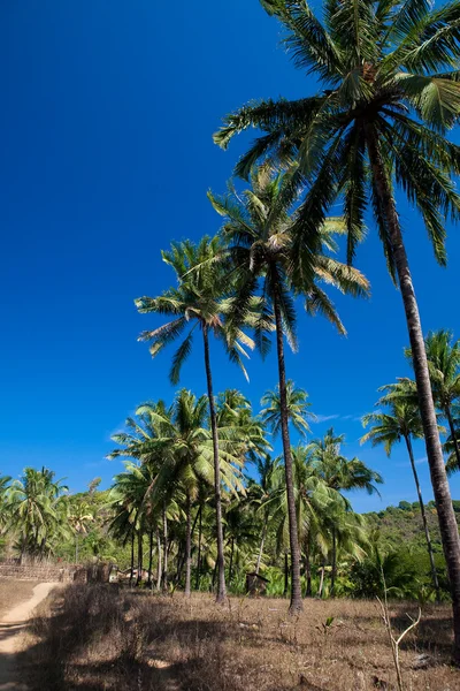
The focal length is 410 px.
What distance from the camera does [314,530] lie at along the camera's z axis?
24547 mm

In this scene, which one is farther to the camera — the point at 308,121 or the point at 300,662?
the point at 308,121

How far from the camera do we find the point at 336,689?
5555 millimetres

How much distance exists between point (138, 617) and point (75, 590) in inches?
300

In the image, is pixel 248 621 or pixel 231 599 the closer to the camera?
pixel 248 621

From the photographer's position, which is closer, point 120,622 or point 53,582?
point 120,622

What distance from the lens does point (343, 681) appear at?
19.2 ft

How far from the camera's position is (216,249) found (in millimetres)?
19219

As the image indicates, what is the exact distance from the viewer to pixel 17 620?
45.0 ft

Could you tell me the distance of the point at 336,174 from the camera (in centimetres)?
1016

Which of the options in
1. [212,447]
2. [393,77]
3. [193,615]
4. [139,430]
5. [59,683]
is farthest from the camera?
[139,430]

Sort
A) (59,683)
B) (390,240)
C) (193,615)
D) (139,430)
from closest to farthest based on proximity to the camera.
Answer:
(59,683)
(390,240)
(193,615)
(139,430)

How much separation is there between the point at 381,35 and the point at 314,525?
23.3m

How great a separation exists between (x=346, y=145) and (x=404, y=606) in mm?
15106

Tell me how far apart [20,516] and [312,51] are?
150 ft

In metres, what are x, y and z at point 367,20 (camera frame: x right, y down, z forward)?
(2.98, -7.03, 8.87)

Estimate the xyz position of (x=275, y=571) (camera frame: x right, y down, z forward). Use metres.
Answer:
(4.04, 20.11, 36.44)

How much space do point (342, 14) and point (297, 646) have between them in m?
13.0

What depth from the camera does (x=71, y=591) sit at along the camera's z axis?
54.1 feet

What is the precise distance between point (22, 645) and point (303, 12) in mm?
15578

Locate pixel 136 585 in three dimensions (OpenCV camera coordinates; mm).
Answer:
(-7152, 18296, 31250)

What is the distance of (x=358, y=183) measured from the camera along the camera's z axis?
10.6 metres

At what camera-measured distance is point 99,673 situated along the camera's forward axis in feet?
21.9
